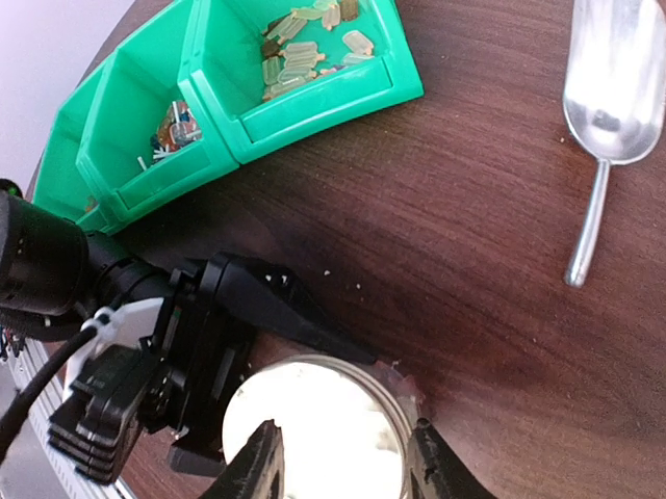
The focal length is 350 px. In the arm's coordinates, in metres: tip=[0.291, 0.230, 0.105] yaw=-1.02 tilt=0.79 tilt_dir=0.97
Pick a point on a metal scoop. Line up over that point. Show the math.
Metal scoop: at (616, 73)
Going straight down, the gripper lands at: (370, 420)
Offset right in the picture: about 0.132 m
Offset up in the picture: about 0.142 m
Picture right, in the arm's axes = (cos(yaw), sin(yaw)) = (cos(-1.02), sin(-1.02)) = (0.523, -0.852)
Picture up, in the arm's axes = (-sin(yaw), cos(yaw)) = (0.852, 0.523)
Move = offset right * picture right + offset up * picture up = 0.132 * (0.523, -0.852) + 0.142 * (0.852, 0.523) = (0.190, -0.038) m
New position = tip + move = (0.291, 0.230) + (0.190, -0.038) = (0.481, 0.192) m
Distance to move = sqrt(0.190^2 + (-0.038)^2) = 0.194 m
Lined up to begin with (within 0.02 m)? 0.194 >= 0.02, so no
